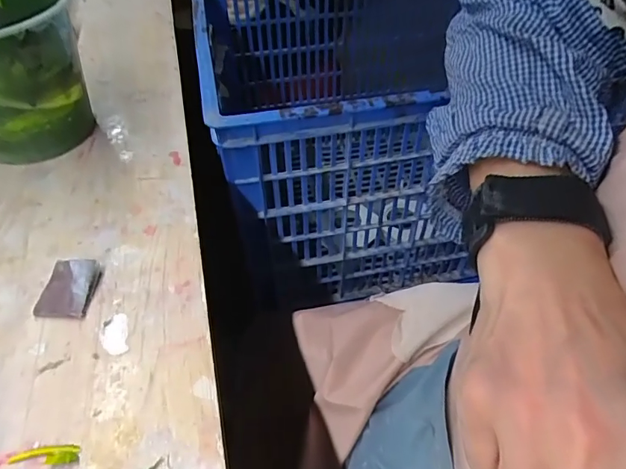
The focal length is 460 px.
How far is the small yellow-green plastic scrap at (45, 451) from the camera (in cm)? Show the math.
Endpoints: (0, 462), (79, 458)
Real span ≈ 4.8 cm
Span in the image = √((79 − 0)² + (462 − 458)²) = 79 px
Distance = focal length × real span ÷ span in the image = 460 × 4.8 ÷ 79 = 27.9 cm
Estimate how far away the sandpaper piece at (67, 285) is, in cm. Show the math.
Endpoints: (82, 258), (57, 318)
Real span ≈ 5.0 cm
Span in the image = √((82 − 57)² + (318 − 258)²) = 65 px
Distance = focal length × real span ÷ span in the image = 460 × 5.0 ÷ 65 = 35.4 cm
